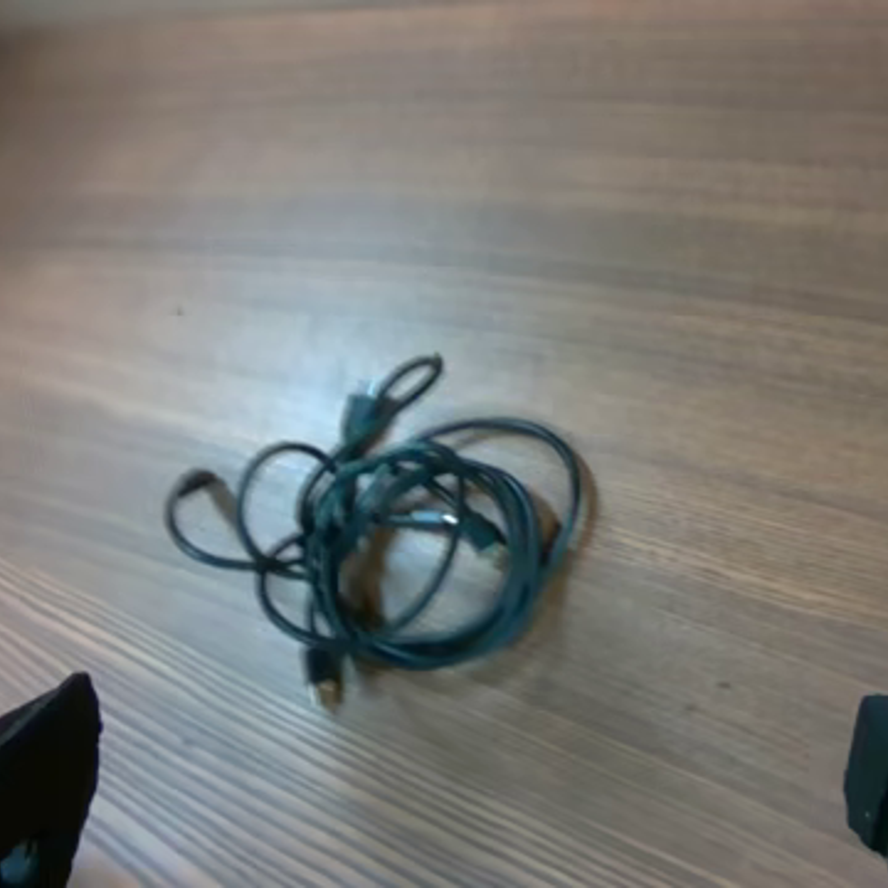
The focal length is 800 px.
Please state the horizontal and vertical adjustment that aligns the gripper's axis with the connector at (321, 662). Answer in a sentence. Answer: The alignment correction needed for the connector at (321, 662) in the gripper's frame is 89mm to the left and 212mm down.
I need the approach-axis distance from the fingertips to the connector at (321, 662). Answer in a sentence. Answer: The forward offset of the connector at (321, 662) from the gripper's fingertips along the tool axis is 266mm.
